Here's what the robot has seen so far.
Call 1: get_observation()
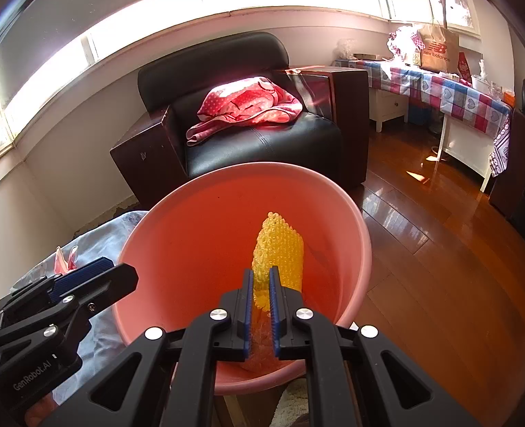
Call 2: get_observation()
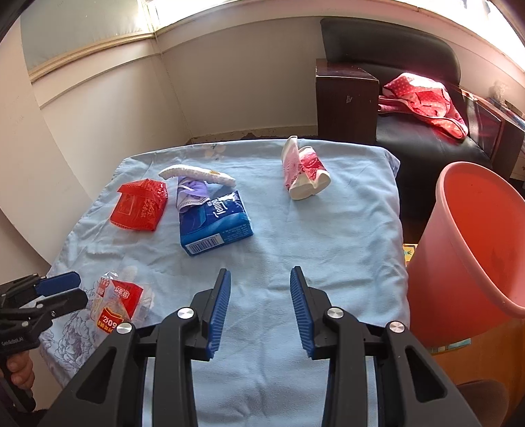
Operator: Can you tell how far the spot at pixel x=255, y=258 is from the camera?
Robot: 20.4 centimeters
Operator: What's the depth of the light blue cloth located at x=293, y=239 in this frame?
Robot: 21.1 centimeters
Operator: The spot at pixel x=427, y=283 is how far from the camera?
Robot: 18.3 centimeters
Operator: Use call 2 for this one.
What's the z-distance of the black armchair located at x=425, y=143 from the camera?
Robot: 52.1 centimeters
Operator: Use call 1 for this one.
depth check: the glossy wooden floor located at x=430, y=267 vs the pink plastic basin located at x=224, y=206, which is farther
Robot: the glossy wooden floor
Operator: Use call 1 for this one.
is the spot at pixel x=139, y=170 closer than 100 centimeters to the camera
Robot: yes
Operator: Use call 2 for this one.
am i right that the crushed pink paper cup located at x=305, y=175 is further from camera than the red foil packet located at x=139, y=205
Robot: no
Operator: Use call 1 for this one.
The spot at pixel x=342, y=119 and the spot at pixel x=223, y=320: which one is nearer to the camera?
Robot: the spot at pixel x=223, y=320
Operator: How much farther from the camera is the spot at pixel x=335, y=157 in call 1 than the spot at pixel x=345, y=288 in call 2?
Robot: 56.8 centimeters
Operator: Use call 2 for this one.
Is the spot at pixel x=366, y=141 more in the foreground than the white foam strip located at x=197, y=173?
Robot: no
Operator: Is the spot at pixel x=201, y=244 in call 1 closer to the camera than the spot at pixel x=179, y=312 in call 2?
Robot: no
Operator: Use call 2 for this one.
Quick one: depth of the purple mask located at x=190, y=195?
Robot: 23.1 centimeters
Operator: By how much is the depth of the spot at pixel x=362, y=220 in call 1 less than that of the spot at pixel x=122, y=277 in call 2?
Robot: 6.6 centimeters
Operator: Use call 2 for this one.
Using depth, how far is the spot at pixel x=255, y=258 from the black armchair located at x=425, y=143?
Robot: 70.1 centimeters
